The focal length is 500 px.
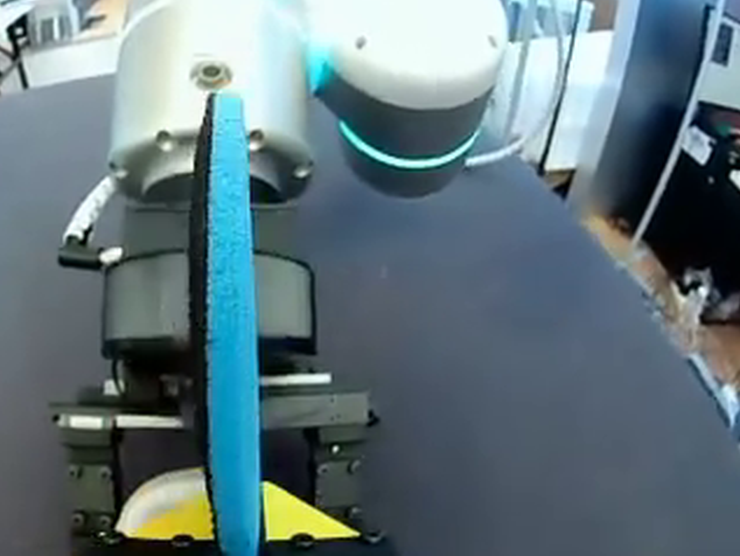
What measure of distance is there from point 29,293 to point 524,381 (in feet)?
1.243

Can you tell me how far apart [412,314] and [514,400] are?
9.8 centimetres

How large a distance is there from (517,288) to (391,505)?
0.215 meters

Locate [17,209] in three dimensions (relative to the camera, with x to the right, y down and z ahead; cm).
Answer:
(-34.7, -7.5, 40.0)

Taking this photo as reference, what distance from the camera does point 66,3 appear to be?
5.604 feet

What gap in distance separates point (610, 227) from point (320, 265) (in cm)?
189.6

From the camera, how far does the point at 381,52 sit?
0.225m

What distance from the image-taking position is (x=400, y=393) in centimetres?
30.8

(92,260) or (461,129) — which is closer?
(92,260)

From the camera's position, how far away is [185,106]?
0.179 m

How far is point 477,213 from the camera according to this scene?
47.2 centimetres

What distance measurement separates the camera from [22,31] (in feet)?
5.337

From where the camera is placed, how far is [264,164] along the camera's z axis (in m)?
0.198

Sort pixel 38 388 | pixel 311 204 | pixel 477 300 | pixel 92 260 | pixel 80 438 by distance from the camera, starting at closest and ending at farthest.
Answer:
pixel 80 438 < pixel 92 260 < pixel 38 388 < pixel 477 300 < pixel 311 204

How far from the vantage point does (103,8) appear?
2320mm

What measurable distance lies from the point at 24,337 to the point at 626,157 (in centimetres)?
201.4

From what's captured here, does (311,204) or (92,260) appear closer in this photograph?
(92,260)

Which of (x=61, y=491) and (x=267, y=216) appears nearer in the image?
(x=267, y=216)

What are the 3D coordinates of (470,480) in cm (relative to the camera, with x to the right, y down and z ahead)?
(6.3, 11.5, 26.8)

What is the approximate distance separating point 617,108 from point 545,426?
169.0cm

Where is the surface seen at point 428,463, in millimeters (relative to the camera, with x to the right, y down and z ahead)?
(38, 106, 274)

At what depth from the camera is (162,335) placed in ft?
0.478

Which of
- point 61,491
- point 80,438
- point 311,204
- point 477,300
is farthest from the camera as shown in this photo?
point 311,204
